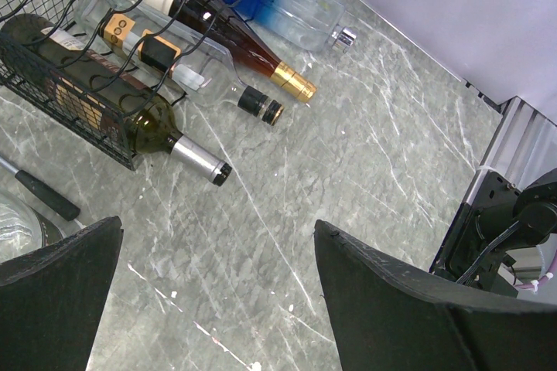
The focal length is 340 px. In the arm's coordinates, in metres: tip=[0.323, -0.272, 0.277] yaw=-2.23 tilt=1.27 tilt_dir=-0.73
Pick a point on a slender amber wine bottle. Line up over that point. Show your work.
Slender amber wine bottle: at (150, 131)
Going straight down, the gripper lands at: (179, 282)
Error right in the image ≈ -0.045 m
Error up in the image ≈ 0.153 m
Image right, in the arm's axes = (cos(yaw), sin(yaw)) = (cos(-2.23), sin(-2.23)) = (-0.612, -0.790)
Image up, in the arm's axes = (-sin(yaw), cos(yaw)) = (0.790, -0.612)
Move = error right × image right + error up × image up = -0.045 × (-0.612, -0.790) + 0.153 × (0.790, -0.612) = (0.148, -0.058) m
Goal = tip + move = (0.323, -0.272) + (0.148, -0.058) = (0.471, -0.330) m
Length of the move = √(0.148² + (-0.058)²) = 0.159 m
Already lined up (within 0.02 m)? 0.159 ≥ 0.02, so no
